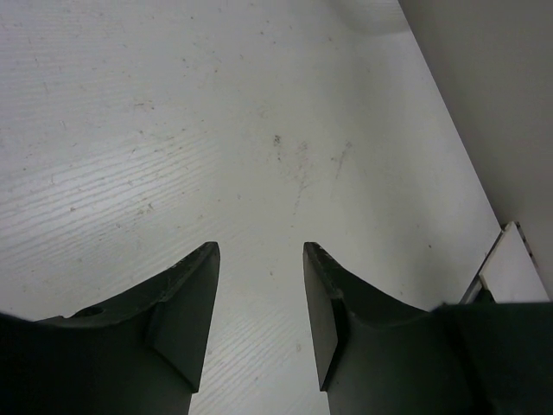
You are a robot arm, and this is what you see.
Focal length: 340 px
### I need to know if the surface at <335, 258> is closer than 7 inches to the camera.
No.

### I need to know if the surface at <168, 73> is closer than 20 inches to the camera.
Yes.

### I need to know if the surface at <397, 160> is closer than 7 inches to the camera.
No.

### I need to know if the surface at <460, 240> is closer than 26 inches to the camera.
Yes.

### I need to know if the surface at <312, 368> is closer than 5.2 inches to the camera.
No.

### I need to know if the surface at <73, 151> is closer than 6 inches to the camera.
No.

